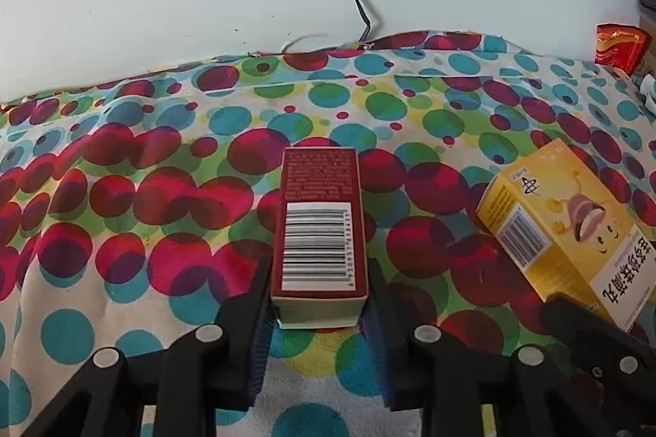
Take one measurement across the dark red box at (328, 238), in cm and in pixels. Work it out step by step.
Actual size ≈ 2.8 cm
Edges: (275, 238), (365, 238)
Size in pixels = 365 − 275 = 90 px
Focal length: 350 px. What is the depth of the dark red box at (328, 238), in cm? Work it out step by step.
Depth = focal length × actual size ÷ size in pixels = 350 × 2.8 ÷ 90 = 10.9 cm
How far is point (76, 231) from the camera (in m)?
0.14
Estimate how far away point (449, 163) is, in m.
0.17
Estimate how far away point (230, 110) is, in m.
0.20
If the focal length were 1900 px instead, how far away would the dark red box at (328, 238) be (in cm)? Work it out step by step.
Depth = focal length × actual size ÷ size in pixels = 1900 × 2.8 ÷ 90 = 59.1 cm
